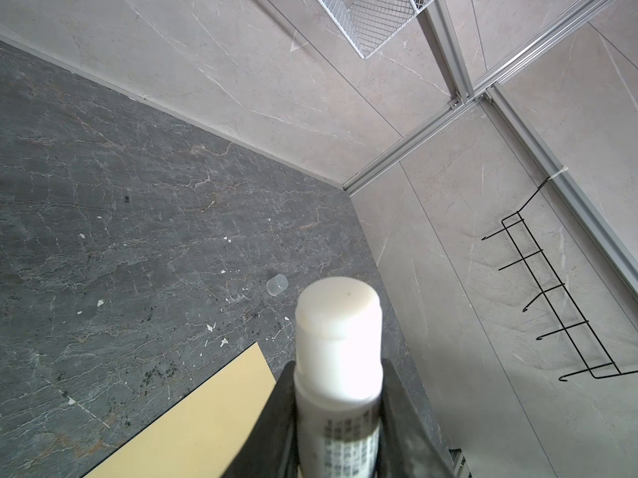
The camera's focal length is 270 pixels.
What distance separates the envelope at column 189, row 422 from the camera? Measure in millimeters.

about 288mm

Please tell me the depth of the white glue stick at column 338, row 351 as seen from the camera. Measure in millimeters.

about 64mm

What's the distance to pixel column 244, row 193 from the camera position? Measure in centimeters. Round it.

about 50cm

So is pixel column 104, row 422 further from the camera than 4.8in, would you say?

yes

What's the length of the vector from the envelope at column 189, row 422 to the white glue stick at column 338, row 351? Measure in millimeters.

about 300mm

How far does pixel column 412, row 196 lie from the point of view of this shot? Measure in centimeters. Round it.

about 77cm

